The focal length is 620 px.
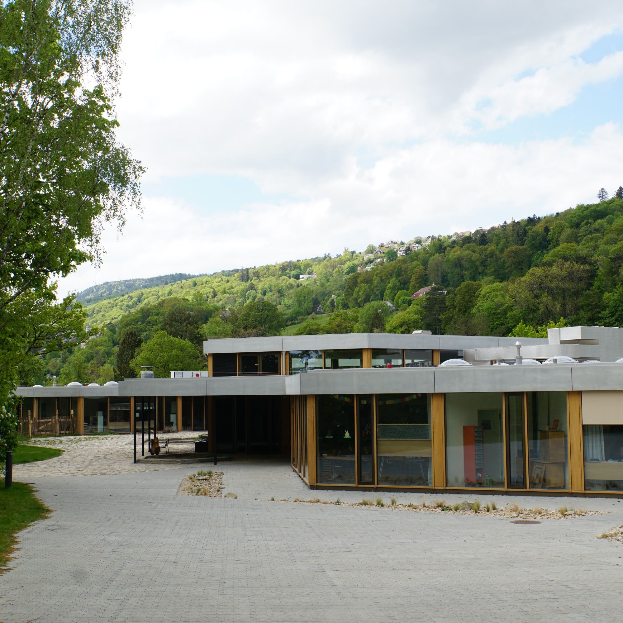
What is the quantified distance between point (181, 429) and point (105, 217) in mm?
29132

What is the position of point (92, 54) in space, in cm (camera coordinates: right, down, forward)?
(-533, -627, 1518)

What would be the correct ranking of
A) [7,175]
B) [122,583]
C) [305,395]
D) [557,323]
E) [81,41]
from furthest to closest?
[557,323] → [305,395] → [81,41] → [7,175] → [122,583]

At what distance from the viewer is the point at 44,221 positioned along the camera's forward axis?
1295cm

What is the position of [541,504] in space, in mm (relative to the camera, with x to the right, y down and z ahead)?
(5377, 4497, 14555)

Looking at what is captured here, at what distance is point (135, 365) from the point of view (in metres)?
66.0

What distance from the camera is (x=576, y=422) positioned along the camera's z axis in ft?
51.2

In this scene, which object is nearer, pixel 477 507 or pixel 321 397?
pixel 477 507

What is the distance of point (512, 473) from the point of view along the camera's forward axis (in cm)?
1574

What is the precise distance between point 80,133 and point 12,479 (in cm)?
1124

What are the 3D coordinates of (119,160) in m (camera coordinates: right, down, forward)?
(-5.39, -4.22, 17.48)

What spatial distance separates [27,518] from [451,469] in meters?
10.0

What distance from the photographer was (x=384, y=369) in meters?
16.7

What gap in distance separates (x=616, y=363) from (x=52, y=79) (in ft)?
47.6

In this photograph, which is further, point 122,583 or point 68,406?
point 68,406

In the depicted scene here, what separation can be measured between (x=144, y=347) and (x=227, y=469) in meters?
47.9

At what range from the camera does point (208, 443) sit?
2931 cm

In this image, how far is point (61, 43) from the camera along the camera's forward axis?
14.4 m

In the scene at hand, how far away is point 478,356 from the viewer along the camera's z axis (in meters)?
32.6

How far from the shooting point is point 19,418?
4238 centimetres

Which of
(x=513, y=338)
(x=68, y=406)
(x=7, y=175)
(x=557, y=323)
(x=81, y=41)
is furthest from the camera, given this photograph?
(x=557, y=323)

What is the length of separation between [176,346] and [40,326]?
162 ft
